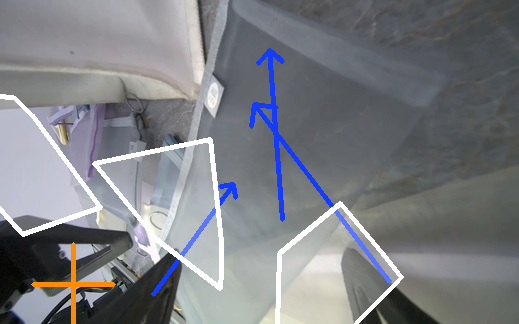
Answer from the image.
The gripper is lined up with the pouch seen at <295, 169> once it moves 2.1 centimeters right and 3.0 centimeters up.
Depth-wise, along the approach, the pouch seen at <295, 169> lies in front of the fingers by 3.8 centimeters.
